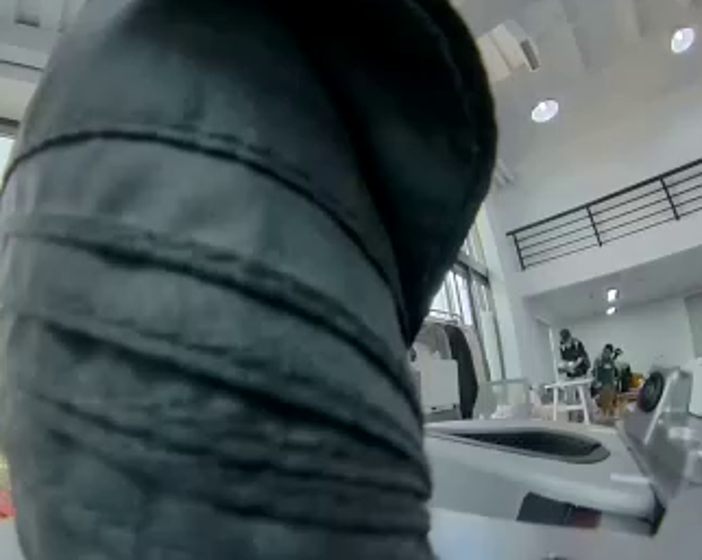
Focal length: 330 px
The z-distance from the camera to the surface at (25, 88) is 97.2cm.
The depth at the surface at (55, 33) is 102.4cm.
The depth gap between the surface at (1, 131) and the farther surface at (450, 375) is 106.0cm.
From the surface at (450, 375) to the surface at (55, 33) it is 295.6cm.
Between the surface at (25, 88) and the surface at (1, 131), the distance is 32.1cm.
